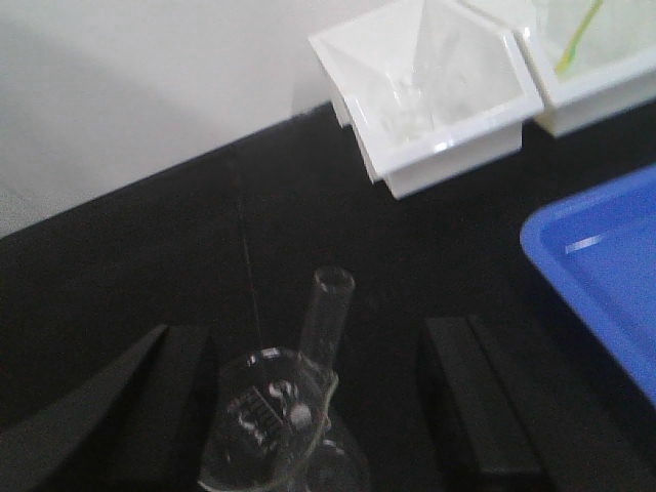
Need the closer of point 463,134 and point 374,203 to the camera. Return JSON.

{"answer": "point 463,134"}

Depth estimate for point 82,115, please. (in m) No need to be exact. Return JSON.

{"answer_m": 0.65}

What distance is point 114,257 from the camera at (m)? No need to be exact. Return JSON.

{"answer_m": 0.62}

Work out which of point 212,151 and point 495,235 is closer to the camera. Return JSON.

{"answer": "point 495,235"}

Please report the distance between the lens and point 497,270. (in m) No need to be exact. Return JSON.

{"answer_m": 0.40}

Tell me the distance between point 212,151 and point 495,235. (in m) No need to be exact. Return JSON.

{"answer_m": 0.43}

